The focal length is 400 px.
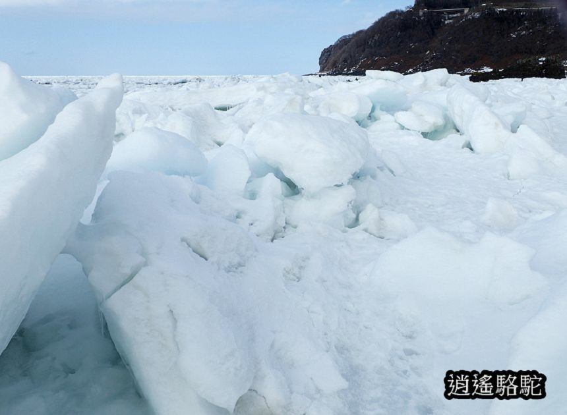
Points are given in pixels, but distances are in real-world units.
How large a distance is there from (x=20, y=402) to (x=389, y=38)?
4691 cm

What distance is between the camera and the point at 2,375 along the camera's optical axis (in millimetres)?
1710

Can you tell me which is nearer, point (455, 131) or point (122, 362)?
point (122, 362)

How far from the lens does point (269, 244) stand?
315cm

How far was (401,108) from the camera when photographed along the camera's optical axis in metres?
9.20

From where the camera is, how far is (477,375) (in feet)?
6.47

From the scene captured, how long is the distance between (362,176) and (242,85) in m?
7.24

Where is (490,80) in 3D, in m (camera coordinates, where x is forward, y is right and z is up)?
(20.97, 10.74, 6.63)

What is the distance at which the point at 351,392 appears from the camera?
198 cm

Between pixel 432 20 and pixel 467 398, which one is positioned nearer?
pixel 467 398

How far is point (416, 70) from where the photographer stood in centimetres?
3431

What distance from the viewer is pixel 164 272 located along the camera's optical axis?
1877 mm

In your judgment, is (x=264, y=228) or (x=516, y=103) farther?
(x=516, y=103)

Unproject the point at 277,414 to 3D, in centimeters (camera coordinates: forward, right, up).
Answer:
(179, -2, -92)

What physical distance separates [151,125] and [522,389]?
6231 millimetres

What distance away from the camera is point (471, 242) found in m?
3.46

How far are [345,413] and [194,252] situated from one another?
44.9 inches

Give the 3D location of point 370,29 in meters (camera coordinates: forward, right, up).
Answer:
(46.06, 9.90, 20.36)

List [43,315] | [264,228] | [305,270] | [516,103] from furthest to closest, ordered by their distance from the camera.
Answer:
[516,103], [264,228], [305,270], [43,315]

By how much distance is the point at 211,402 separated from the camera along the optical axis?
166 centimetres

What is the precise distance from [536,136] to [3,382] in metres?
6.58

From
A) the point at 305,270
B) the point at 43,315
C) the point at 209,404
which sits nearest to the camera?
the point at 209,404

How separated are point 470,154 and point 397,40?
40.0 metres
